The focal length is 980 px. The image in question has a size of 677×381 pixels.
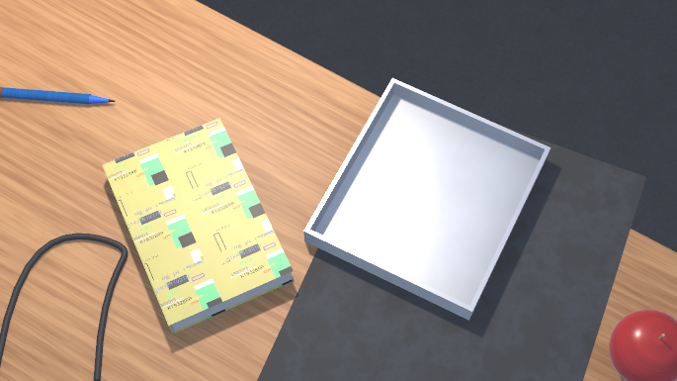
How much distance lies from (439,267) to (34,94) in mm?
453

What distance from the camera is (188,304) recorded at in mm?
904

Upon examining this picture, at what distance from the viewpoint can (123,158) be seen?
3.179 feet

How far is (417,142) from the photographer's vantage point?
1002 mm

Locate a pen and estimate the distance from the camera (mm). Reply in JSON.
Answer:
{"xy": [45, 95], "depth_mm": 1019}

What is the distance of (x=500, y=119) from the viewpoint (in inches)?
78.22

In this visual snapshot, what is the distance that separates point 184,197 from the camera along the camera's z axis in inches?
37.43

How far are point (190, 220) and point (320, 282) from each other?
5.45 inches

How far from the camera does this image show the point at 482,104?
6.568 ft

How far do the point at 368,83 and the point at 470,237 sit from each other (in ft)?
3.617

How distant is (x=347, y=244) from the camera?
3.130ft

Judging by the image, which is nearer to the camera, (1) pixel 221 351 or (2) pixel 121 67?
(1) pixel 221 351

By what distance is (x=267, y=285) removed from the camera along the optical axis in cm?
92.6

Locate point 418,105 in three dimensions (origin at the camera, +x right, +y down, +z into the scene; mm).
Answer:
(84, -89, 1021)

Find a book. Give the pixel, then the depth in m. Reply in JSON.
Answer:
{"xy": [198, 225], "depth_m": 0.938}

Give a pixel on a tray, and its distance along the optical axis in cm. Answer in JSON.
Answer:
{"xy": [428, 197], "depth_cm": 97.5}

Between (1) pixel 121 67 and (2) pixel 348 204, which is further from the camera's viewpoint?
(1) pixel 121 67

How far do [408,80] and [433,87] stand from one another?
0.053m

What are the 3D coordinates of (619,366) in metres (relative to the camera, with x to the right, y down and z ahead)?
(0.251, 0.158, 0.866)
